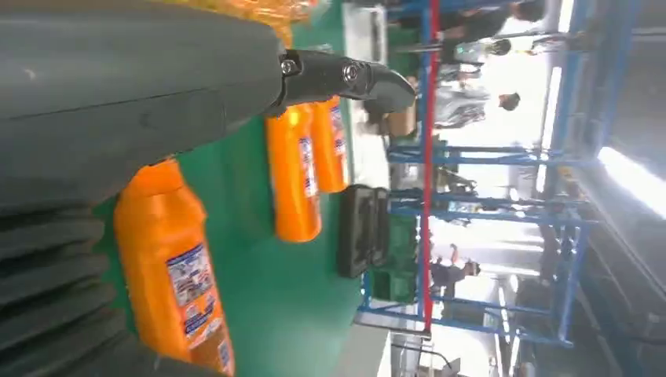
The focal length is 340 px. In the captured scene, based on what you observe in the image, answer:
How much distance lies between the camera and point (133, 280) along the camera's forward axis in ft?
0.955

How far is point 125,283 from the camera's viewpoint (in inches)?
11.89

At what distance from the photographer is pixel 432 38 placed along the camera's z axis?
2.024 metres

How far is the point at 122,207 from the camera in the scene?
283mm

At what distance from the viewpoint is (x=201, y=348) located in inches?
12.73

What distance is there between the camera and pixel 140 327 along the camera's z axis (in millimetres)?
299
